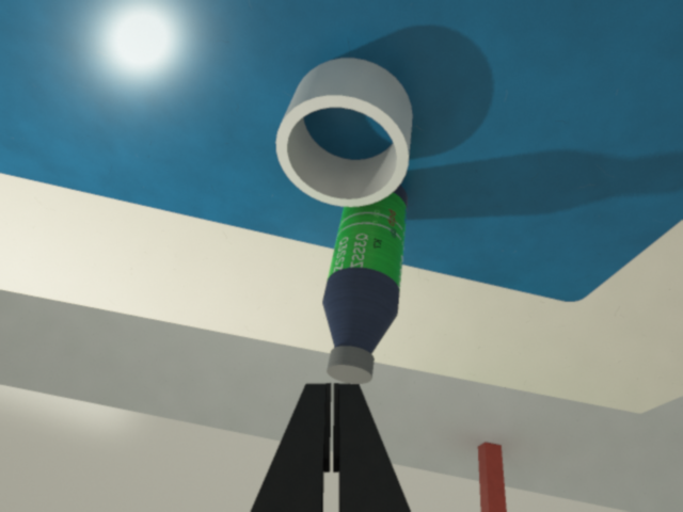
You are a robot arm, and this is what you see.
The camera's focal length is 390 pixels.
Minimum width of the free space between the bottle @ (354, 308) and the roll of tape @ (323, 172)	0.4in
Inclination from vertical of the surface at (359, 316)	24 deg
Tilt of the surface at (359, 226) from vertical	0 deg
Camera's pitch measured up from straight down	52 deg
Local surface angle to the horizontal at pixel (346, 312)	66 deg
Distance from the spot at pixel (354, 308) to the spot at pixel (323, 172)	4.5in
